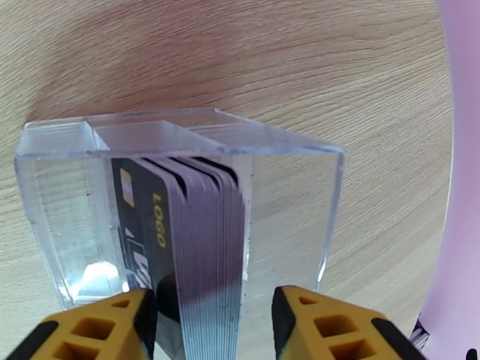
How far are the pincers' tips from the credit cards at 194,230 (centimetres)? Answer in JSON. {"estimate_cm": 3.7}
